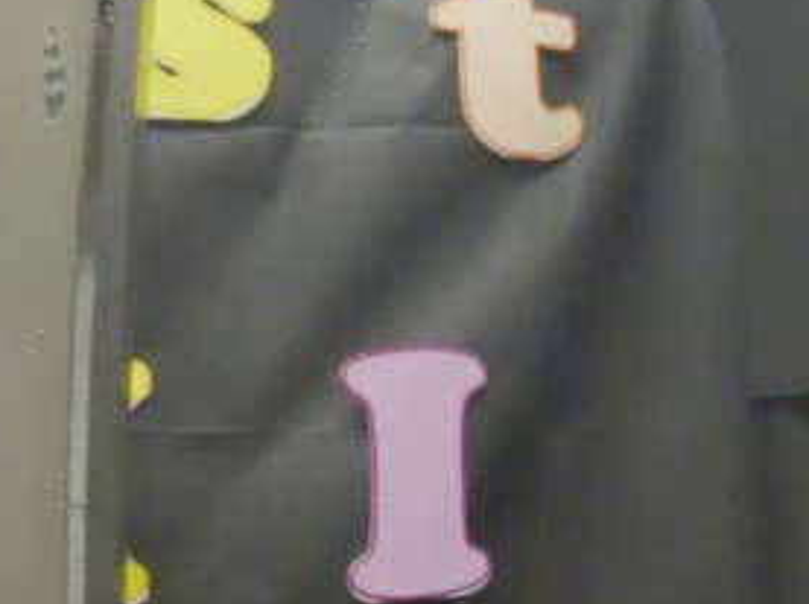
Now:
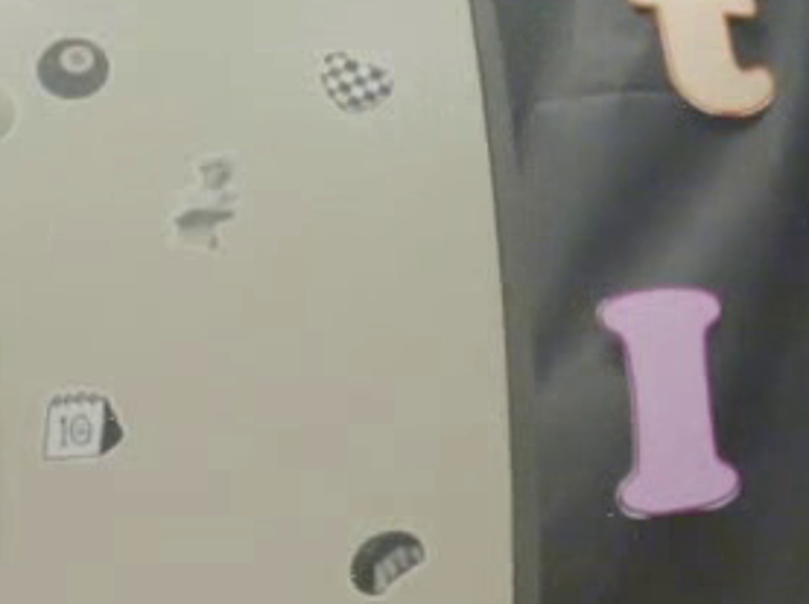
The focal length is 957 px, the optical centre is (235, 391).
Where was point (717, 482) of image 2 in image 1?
[463, 569]
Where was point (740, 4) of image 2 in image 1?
[557, 35]
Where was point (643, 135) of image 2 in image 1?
[423, 175]
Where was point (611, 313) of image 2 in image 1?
[359, 374]
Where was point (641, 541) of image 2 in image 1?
out of view
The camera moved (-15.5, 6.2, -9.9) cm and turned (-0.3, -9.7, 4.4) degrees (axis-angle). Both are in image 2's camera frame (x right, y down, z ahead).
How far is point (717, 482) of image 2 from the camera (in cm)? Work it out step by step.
In image 1: (463, 569)
Lens distortion: too large to triangulate
Estimated depth: about 105.9 cm
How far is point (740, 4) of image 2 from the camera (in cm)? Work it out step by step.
In image 1: (557, 35)
Lens distortion: too large to triangulate
Estimated depth: about 107.4 cm
